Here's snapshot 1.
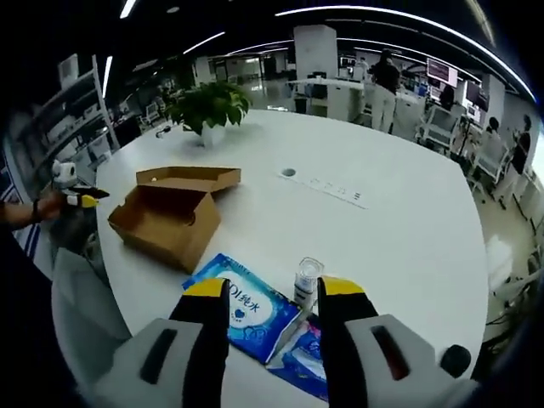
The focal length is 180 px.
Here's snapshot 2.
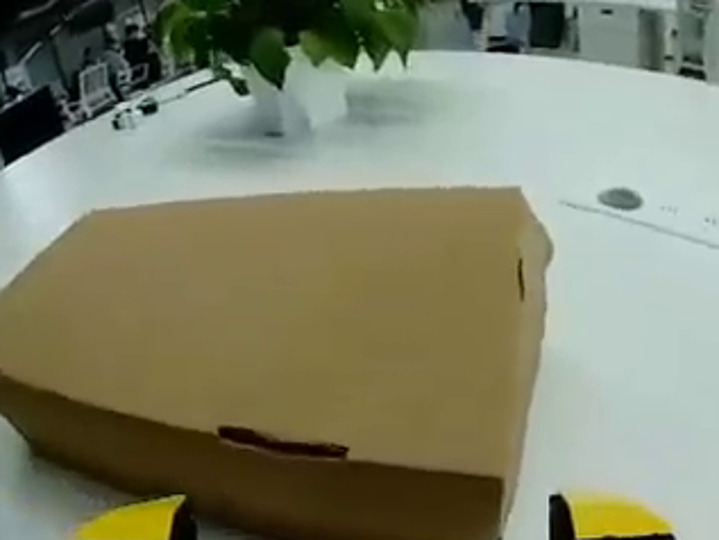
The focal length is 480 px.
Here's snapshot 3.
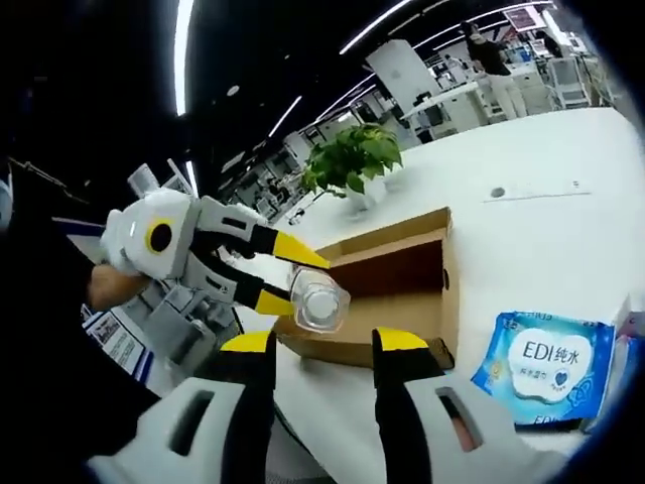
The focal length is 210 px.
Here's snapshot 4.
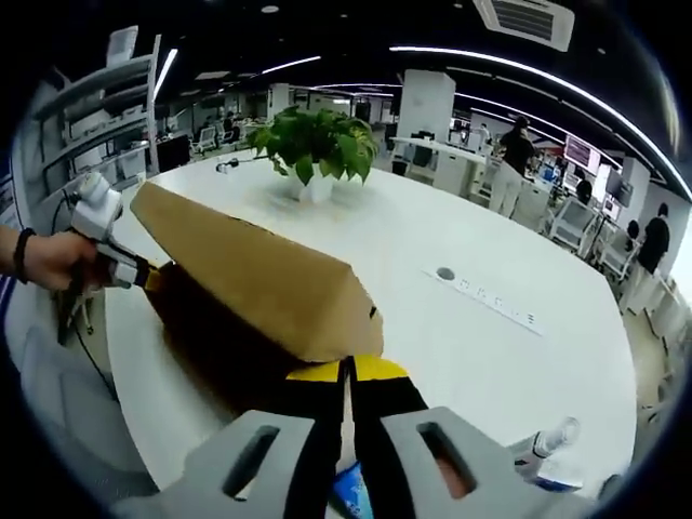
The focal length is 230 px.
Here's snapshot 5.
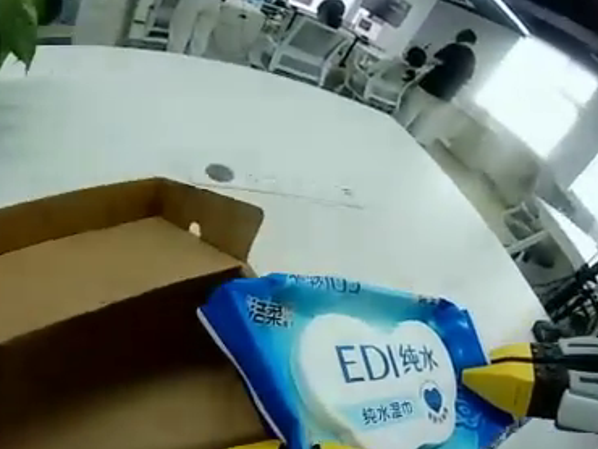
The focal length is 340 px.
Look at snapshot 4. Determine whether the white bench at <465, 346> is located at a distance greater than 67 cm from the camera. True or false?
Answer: False.
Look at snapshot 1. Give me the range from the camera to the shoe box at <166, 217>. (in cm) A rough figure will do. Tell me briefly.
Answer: The depth of the shoe box at <166, 217> is 44 cm.
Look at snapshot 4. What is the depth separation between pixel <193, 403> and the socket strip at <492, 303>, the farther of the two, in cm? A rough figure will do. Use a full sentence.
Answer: Along the depth axis, the socket strip at <492, 303> lies beyond pixel <193, 403> by 18 cm.
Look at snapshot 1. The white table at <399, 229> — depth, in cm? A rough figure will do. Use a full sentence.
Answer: Looking through the camera, the white table at <399, 229> is about 34 cm away.
